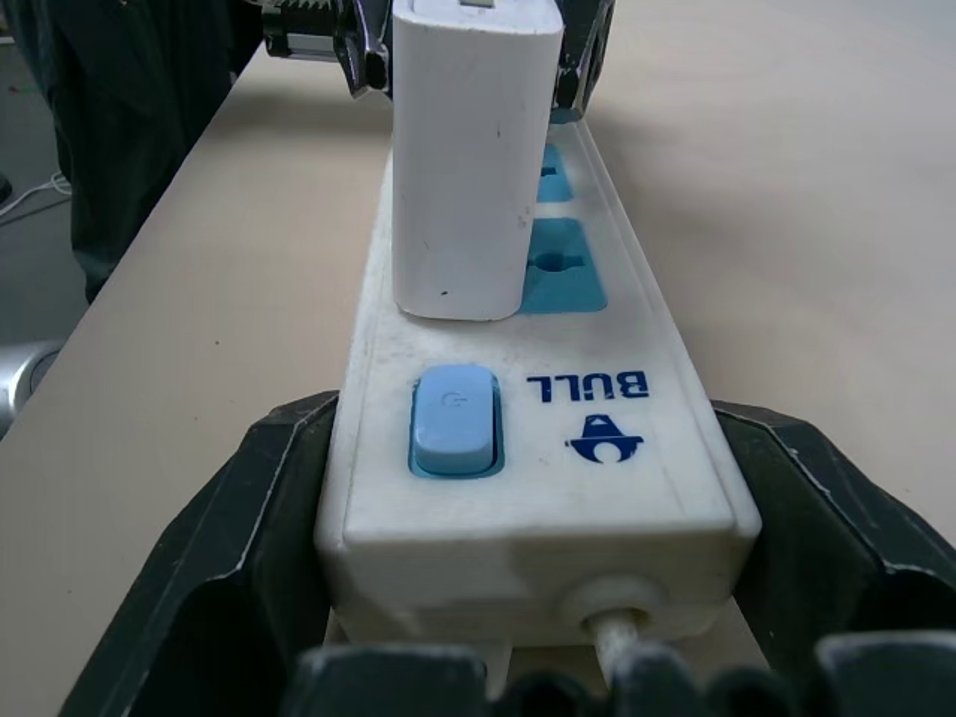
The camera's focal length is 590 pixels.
What's the camera depth reading for the blue switch at pixel (453,414) in cm? A rough figure will do. Answer in a sentence.
It's roughly 8 cm from the lens.

I'm about to grab the blue switch at pixel (453,414). How wide is it in cm? A rough figure will do. Tell me briefly.
Maybe 1 cm.

